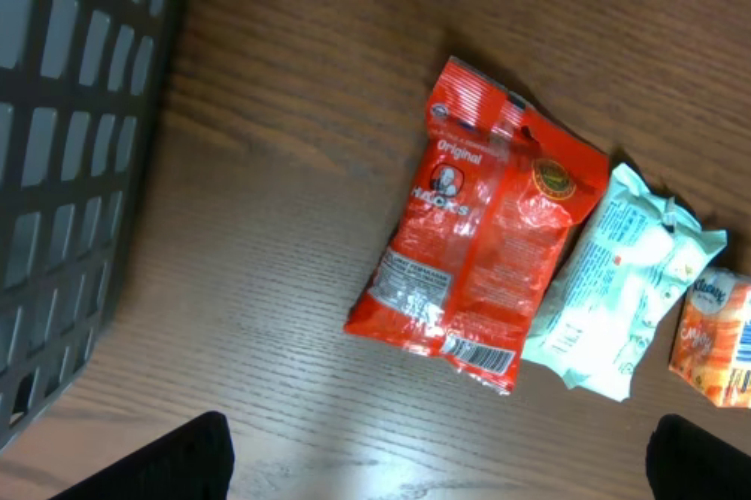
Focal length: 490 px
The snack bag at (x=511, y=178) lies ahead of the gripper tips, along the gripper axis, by 182 mm.
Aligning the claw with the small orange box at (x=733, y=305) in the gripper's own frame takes 168 mm right and 65 mm down.
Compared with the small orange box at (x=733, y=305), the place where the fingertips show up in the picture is lower.
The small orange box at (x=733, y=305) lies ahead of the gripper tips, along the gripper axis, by 165 mm.
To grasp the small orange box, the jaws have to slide right.
